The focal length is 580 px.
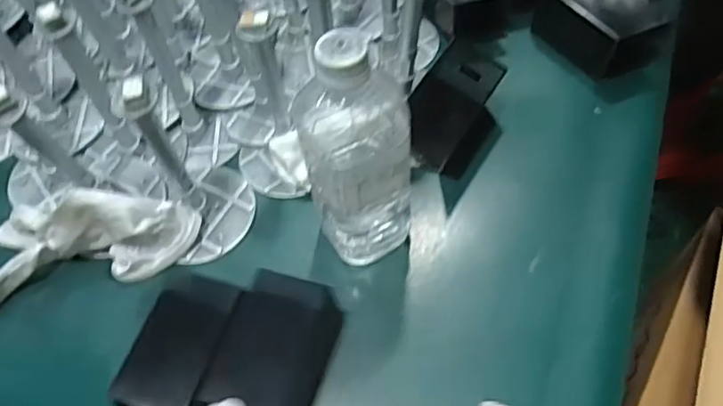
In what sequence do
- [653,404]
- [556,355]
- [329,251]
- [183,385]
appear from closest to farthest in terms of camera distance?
[183,385] → [556,355] → [329,251] → [653,404]

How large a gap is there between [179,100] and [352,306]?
0.238 m

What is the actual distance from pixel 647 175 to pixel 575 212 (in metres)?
0.081

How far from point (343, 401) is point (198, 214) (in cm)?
19.0

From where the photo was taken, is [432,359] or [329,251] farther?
[329,251]

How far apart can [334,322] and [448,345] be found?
0.287 feet

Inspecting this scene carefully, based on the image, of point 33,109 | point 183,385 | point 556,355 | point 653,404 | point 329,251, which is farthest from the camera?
point 653,404

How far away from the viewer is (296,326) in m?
0.373

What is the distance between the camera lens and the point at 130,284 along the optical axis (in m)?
0.467

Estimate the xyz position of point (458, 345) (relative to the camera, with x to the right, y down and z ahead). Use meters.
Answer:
(0.072, 0.105, 0.429)

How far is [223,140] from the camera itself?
21.42 inches

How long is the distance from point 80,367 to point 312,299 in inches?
7.89

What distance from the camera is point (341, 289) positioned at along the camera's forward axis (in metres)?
0.453

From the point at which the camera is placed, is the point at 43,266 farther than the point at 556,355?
Yes

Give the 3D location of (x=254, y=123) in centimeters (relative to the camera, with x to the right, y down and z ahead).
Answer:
(-10.1, -7.5, 54.6)

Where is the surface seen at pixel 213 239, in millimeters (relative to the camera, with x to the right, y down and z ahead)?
(-123, 31, 481)

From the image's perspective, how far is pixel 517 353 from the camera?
0.420 metres

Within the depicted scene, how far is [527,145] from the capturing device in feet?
1.692

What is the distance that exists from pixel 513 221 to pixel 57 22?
37.4 centimetres

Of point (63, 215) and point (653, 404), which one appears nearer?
point (63, 215)

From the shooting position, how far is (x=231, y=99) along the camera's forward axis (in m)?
0.560

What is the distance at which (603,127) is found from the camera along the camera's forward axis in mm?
518

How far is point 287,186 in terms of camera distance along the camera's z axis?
0.505m
